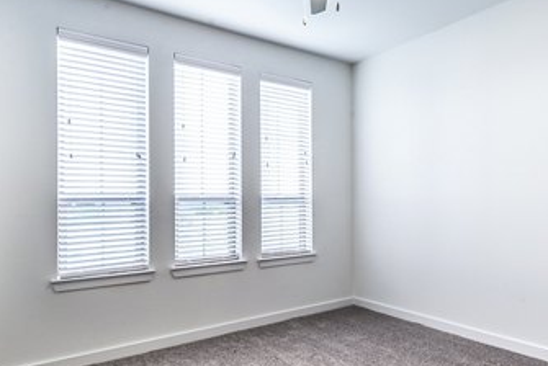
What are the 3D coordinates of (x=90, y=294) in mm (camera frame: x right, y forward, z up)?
(-1316, 3460, -836)

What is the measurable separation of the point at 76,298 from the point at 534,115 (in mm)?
3658

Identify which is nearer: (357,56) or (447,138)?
(447,138)

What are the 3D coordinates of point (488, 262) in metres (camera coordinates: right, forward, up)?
(1.78, 3.35, -0.66)

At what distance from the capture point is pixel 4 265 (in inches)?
127

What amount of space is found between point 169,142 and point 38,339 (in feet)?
5.52

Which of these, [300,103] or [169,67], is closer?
[169,67]

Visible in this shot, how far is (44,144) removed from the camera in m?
3.36

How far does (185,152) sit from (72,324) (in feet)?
5.04

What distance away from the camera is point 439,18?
3638 millimetres

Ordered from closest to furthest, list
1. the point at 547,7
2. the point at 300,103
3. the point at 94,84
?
the point at 547,7, the point at 94,84, the point at 300,103

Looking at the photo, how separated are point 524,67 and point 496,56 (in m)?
0.28

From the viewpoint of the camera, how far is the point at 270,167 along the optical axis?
14.2 ft

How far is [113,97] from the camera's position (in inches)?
141

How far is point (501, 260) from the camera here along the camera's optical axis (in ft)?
10.7

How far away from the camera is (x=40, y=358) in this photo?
3.28 metres

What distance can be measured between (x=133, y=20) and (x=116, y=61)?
1.17ft

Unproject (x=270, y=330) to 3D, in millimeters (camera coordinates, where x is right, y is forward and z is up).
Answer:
(-12, 4002, -1363)

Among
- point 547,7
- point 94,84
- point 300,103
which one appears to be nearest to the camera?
point 547,7

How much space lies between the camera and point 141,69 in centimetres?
372

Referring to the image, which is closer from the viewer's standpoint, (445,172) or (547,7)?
(547,7)

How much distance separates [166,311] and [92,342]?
55cm

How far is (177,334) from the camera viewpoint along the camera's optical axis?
3.75 m
